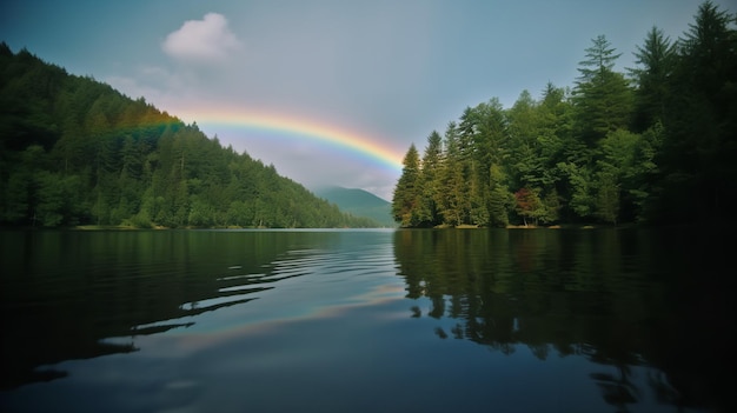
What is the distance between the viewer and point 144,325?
6109mm

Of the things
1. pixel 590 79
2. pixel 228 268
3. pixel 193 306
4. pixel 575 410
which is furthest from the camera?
pixel 590 79

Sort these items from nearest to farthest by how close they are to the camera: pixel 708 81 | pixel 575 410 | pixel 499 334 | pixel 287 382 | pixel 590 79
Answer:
pixel 575 410
pixel 287 382
pixel 499 334
pixel 708 81
pixel 590 79

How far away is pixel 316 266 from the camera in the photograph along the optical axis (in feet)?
48.3

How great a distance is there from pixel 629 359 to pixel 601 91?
6276 centimetres

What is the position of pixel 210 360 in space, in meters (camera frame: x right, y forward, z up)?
(-1.98, 4.51, -1.93)

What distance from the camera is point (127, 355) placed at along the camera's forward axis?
183 inches

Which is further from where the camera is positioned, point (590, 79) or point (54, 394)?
point (590, 79)

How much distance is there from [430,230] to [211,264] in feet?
193

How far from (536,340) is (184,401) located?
4.45m

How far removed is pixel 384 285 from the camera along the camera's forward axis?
10023 mm

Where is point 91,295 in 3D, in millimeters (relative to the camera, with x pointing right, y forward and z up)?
(-6560, 8516, -2117)

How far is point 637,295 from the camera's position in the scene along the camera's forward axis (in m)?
7.72

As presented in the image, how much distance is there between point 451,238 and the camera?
121ft

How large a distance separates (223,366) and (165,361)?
79 centimetres

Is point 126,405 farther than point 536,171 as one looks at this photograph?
No

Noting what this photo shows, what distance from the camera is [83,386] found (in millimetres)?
3754

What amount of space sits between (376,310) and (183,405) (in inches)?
167

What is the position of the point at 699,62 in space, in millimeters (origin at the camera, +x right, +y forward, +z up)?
(33867, 36781, 14678)

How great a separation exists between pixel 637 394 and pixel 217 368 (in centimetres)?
440

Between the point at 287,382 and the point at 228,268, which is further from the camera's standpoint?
the point at 228,268

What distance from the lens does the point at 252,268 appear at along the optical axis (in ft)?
46.0

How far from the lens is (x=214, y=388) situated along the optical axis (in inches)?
145
